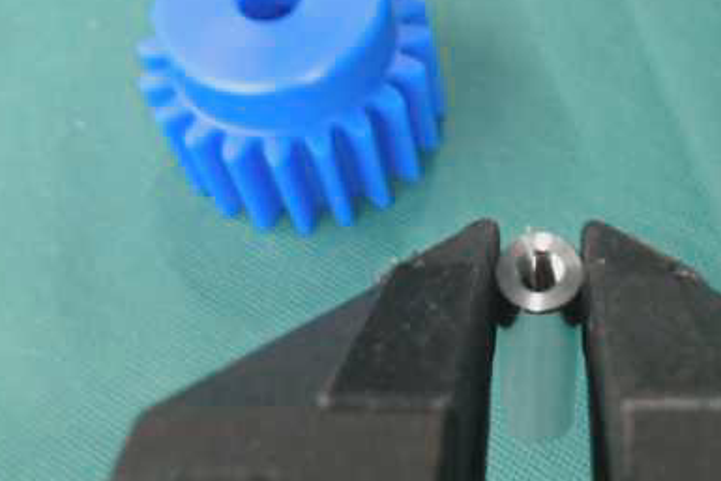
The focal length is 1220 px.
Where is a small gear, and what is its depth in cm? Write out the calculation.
Pixel: (293, 88)
Edge pixels: (165, 134), (423, 5)
Size in pixels = sqrt((423 - 165)**2 + (134 - 5)**2) = 288 px
Physical size ~ 6.3 cm
Depth = focal length * physical size / size in pixels = 1220 * 6.3 / 288 = 26.7 cm
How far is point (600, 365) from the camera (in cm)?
12.3
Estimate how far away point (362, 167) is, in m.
0.27
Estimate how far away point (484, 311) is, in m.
0.13
